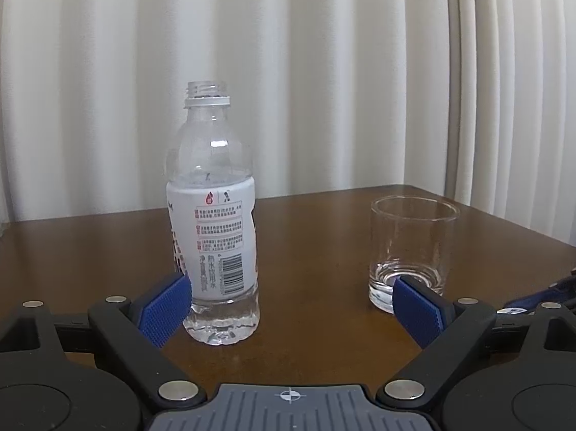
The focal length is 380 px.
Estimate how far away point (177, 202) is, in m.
0.23
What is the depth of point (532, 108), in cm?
81.5
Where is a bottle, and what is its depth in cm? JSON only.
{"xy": [209, 187], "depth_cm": 22.2}
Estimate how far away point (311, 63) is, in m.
0.64
